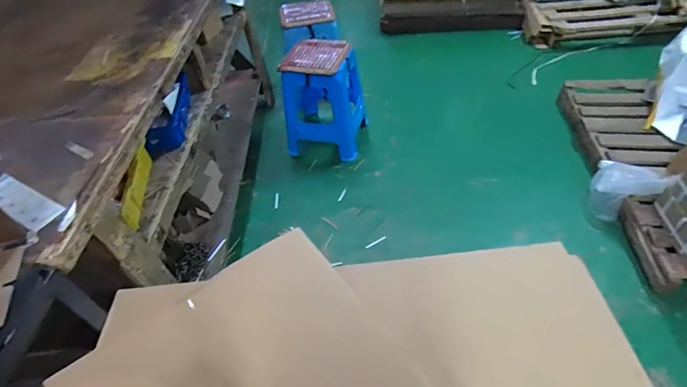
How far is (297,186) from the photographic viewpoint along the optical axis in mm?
1810

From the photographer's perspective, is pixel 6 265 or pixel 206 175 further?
pixel 206 175

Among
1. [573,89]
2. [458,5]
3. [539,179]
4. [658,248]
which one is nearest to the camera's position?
[658,248]

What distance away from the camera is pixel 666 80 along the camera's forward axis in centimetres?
172.8

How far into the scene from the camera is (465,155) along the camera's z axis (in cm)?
201.5

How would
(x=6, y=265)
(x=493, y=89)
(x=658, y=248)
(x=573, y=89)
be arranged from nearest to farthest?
(x=6, y=265) < (x=658, y=248) < (x=573, y=89) < (x=493, y=89)

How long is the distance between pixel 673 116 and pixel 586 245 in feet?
2.504

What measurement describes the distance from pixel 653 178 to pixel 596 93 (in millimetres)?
603

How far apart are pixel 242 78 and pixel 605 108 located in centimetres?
176.7

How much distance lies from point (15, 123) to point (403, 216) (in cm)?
127.9

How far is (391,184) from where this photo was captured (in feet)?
5.712

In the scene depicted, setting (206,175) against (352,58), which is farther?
(352,58)

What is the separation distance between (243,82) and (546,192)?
1527 millimetres

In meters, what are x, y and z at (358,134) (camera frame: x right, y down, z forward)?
(0.077, -0.302, 2.046)

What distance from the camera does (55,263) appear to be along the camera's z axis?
0.663 m

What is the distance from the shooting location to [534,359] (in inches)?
25.19

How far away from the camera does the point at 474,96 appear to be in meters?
2.263

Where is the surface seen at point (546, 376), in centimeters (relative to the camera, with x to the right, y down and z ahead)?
(31.5, 28.4, 61.5)

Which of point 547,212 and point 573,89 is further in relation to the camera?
point 573,89

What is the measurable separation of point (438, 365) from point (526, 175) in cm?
139.7

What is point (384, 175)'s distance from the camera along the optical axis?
1.776 metres

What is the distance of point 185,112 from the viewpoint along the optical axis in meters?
1.244

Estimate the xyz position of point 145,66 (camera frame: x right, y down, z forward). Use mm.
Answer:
(-539, -345, 1080)
